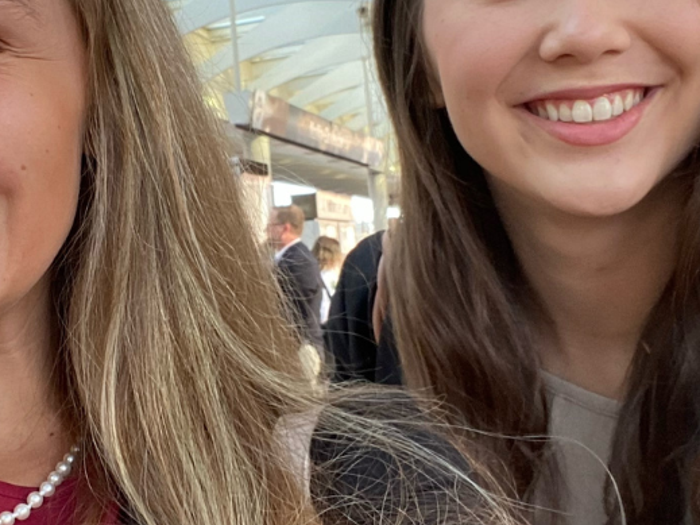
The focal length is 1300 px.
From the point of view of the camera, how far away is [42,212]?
1328 millimetres

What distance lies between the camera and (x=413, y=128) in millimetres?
2280

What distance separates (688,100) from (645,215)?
22 cm

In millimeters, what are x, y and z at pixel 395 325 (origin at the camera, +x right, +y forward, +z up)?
(76, 2237, -108)

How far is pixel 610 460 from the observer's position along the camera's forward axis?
76.9 inches

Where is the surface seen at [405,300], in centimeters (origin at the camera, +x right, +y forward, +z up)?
(9, 223, -6)

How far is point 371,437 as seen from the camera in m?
1.51

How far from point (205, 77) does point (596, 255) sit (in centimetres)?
66

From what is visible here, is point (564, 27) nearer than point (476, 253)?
Yes

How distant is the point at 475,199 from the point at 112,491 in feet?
3.30

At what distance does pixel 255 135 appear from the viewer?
1077cm

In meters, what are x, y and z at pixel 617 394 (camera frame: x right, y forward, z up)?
(0.41, 2.05, -0.20)

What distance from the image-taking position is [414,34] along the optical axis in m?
2.24

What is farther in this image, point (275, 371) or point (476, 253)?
point (476, 253)

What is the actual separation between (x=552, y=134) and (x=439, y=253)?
0.40 m

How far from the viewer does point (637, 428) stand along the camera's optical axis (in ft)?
6.34

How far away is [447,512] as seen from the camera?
1459mm

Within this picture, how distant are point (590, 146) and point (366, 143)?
46.8 ft

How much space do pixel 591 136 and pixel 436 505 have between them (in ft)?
2.13

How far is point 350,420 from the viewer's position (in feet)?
5.06
